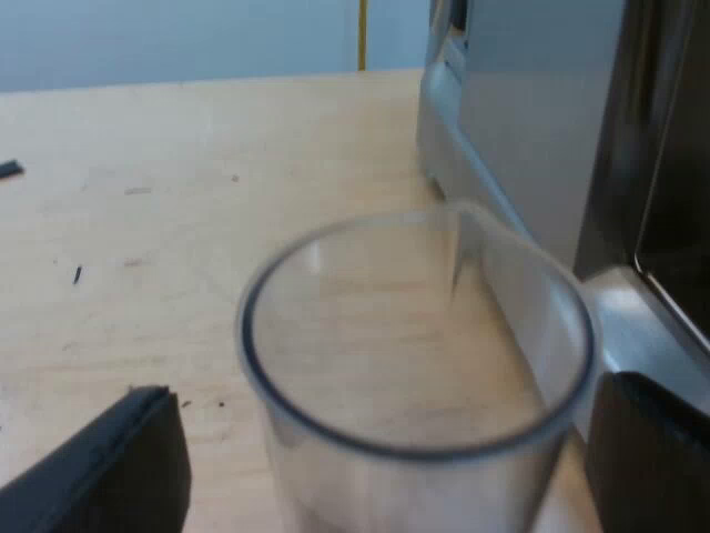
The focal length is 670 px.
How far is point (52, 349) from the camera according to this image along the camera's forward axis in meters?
0.254

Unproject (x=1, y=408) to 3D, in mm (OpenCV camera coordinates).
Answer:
(-123, 42, 231)

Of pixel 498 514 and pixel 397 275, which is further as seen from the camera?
pixel 397 275

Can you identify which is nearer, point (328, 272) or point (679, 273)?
point (679, 273)

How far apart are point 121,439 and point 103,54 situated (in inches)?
31.29

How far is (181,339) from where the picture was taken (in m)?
0.258

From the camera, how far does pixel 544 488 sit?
0.208 metres

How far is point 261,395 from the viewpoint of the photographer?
23.3 cm

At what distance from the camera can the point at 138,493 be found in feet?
0.331

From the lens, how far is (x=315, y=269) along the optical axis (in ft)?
0.963

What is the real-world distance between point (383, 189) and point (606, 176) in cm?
17.0

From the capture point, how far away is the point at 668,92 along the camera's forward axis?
174mm

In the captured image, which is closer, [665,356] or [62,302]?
[665,356]

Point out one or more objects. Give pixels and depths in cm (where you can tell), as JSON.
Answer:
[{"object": "measuring glass", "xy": [416, 366]}, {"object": "table", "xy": [166, 189], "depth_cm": 34.4}, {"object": "espresso machine", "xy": [534, 133], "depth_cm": 21.9}]

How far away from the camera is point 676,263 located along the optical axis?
0.661 ft

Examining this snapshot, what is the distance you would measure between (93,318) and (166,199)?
0.293 feet

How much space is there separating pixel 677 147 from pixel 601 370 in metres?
0.063

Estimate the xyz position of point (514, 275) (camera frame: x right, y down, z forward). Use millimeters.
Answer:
(53, -3, 238)
